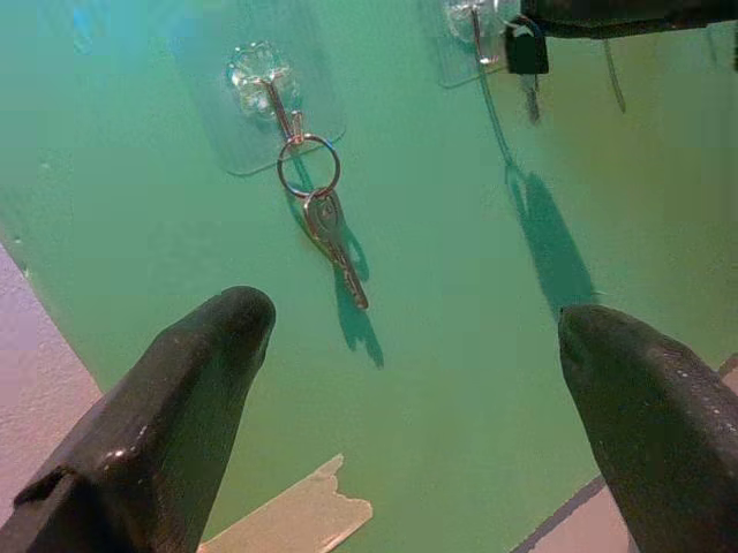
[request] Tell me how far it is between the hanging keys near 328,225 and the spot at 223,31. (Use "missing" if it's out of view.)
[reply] 7.6 centimetres.
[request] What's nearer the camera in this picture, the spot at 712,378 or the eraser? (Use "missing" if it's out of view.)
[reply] missing
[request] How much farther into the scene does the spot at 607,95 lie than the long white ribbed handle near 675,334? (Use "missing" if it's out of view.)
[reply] missing
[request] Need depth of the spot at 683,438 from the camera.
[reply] 6.2 centimetres.
